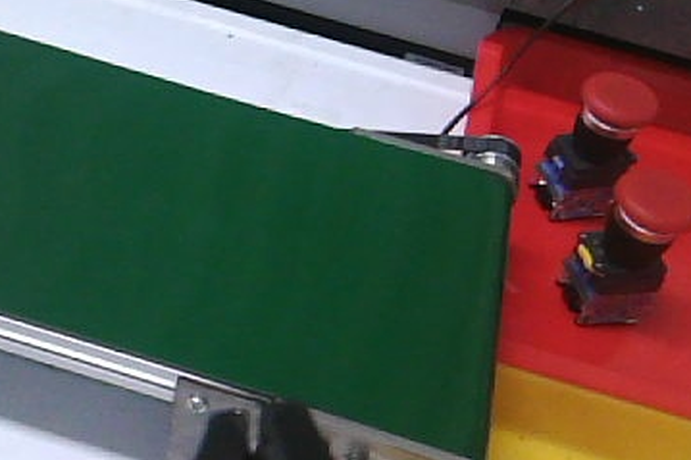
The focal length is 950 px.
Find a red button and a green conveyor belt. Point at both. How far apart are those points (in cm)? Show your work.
Red button: pixel (661, 206), depth ≈ 41.3 cm
Green conveyor belt: pixel (133, 212), depth ≈ 37.9 cm
Gap across the image ≈ 22.4 cm
Depth gap = 41.3 - 37.9 = 3.4 cm
Distance = √(gap across the image² + depth gap²) = √(22.4² + 3.4²) = 22.7 cm
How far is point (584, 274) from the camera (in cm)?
44.7
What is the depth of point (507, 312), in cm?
46.1
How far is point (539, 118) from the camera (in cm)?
56.9
